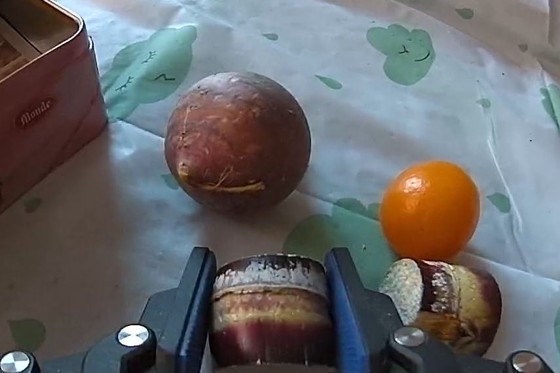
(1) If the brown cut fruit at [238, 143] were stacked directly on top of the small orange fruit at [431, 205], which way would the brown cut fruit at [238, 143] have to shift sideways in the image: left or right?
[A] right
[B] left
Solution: A
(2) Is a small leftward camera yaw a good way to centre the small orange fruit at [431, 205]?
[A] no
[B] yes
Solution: A
